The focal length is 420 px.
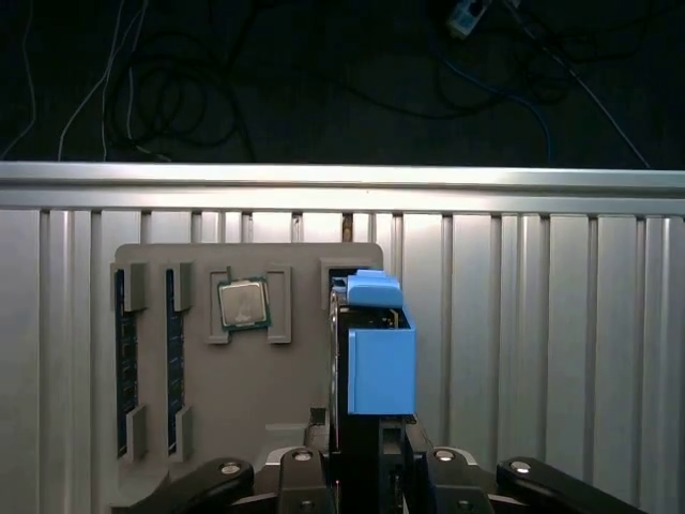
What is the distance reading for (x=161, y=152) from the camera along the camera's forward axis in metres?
1.176

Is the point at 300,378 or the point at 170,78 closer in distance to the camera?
the point at 300,378

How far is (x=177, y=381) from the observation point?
1.038ft

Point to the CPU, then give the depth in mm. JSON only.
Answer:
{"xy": [244, 303], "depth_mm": 316}

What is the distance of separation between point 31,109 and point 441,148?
1.157 meters

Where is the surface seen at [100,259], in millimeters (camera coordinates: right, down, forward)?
(-193, -2, 334)

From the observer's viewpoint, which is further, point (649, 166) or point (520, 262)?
point (649, 166)

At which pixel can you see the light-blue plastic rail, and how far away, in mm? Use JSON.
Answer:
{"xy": [381, 376], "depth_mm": 120}

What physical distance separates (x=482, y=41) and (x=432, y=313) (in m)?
1.117

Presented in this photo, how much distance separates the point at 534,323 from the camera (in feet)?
1.121

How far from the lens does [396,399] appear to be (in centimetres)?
11.9

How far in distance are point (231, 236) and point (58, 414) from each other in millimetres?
199

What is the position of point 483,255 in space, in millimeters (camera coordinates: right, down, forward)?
(113, -6, 341)

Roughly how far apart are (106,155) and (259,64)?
0.498m

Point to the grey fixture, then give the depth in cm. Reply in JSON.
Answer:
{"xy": [278, 376], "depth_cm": 32.9}

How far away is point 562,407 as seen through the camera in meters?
0.342

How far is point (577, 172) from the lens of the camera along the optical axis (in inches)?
13.32

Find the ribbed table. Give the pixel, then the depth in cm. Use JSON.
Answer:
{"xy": [556, 342], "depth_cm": 34.2}

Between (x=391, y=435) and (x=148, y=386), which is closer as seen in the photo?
(x=391, y=435)

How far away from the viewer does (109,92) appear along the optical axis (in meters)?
1.174

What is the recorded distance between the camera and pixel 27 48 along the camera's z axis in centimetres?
117.7
